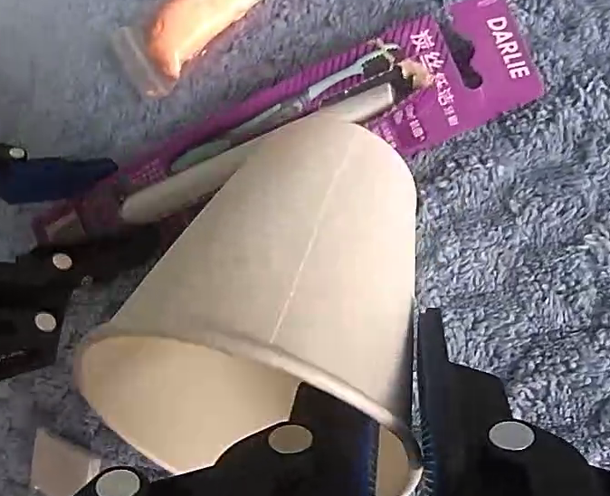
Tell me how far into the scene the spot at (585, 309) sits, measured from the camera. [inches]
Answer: The camera is 5.6 inches from the spot at (585, 309).
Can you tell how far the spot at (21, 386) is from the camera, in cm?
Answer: That's 24.7 centimeters.
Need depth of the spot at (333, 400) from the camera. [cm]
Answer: The camera is 8.5 centimeters from the spot at (333, 400).
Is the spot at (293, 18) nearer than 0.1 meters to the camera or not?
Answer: No.
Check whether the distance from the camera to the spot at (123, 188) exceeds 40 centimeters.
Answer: No.
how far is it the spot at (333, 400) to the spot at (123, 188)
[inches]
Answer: 6.3 inches or so.
